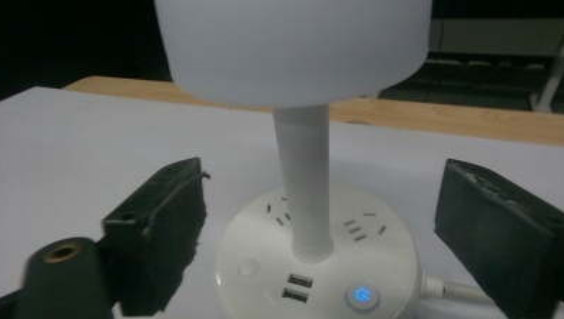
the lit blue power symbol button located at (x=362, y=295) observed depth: 6 in
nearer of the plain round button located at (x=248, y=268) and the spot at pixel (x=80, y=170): The plain round button located at (x=248, y=268)
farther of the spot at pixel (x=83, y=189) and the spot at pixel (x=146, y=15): The spot at pixel (x=146, y=15)
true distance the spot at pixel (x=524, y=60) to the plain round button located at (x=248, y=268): 68 in
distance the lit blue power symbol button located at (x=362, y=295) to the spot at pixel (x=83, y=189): 11 in
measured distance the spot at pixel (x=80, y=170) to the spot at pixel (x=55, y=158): 2 in
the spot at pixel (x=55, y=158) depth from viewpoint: 14 in
